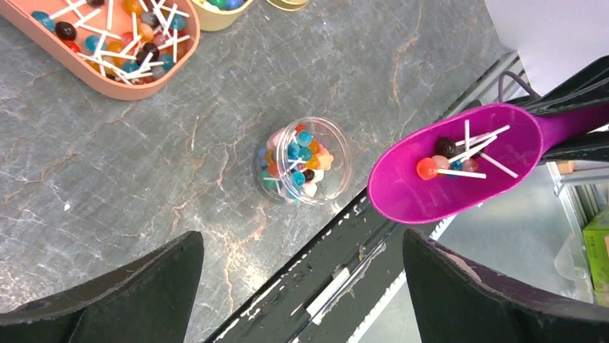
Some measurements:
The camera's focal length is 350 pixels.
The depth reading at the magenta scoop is 0.210 m.
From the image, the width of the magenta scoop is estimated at 0.057 m.
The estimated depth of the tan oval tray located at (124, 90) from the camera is 0.259 m.
